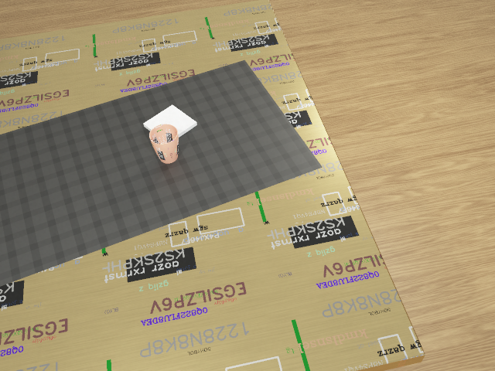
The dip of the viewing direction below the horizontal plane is 50°.
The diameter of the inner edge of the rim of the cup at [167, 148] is 5 cm.
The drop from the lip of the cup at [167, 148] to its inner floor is 5 cm.
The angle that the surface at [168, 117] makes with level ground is 0°.
